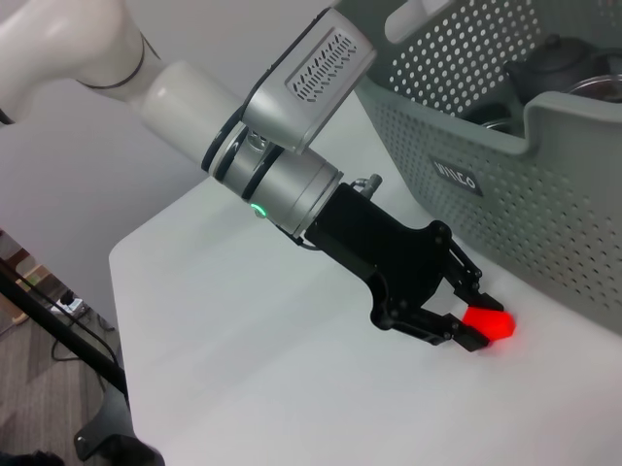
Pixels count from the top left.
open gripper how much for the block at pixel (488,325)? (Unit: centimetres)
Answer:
About 2.0 cm across.
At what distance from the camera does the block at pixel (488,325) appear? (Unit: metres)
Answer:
That's 0.411 m.
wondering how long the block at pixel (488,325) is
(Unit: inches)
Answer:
close to 1.4 in
